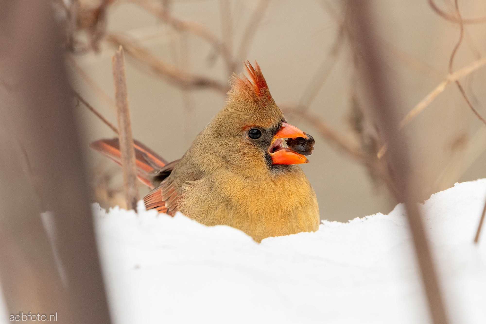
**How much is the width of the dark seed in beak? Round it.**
0.01 metres

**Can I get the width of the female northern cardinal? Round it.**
0.09 metres

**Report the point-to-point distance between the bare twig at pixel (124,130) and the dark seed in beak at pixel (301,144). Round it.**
0.09 metres

